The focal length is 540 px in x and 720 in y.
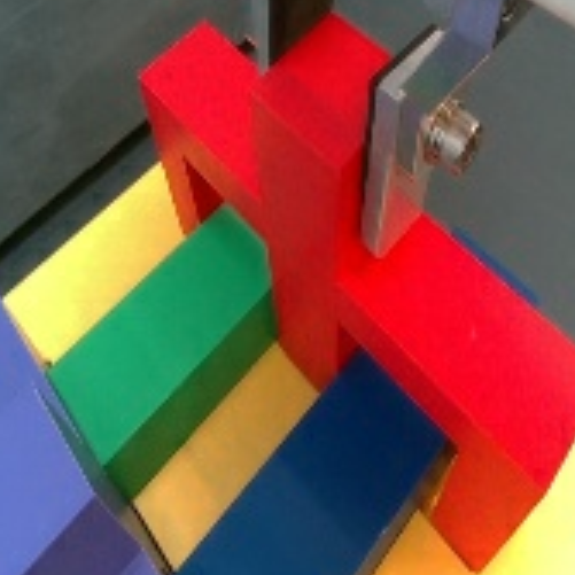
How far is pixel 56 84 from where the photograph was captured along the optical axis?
0.325 metres

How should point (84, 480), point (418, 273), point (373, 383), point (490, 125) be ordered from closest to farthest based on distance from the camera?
point (84, 480), point (418, 273), point (373, 383), point (490, 125)

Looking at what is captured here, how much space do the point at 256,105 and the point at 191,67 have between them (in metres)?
0.064

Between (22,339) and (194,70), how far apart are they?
0.089 meters

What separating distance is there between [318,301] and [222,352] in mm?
45

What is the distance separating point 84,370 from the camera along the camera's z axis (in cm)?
18.9

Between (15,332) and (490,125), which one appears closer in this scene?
(15,332)

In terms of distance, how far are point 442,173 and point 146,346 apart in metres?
0.206

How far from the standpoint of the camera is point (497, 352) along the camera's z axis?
138 millimetres

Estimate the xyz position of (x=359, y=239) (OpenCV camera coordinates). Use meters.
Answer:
(0.020, -0.010, 0.149)

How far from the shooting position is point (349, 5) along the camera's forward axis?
0.405 metres

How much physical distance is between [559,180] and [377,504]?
225 mm

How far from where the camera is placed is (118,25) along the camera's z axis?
339 mm

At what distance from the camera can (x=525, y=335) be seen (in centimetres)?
13.9

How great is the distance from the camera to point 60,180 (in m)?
0.329

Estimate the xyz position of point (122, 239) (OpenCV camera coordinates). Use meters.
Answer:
(-0.075, -0.017, 0.248)

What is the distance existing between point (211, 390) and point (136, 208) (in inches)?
3.59

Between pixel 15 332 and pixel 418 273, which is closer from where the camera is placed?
pixel 418 273

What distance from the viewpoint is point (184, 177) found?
8.27 inches

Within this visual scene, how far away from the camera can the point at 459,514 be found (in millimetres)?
165

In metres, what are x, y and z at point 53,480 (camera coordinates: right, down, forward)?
(-0.051, 0.032, 0.120)

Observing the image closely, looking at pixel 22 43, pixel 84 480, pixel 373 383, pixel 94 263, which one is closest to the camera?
pixel 84 480

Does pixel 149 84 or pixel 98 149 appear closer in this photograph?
pixel 149 84
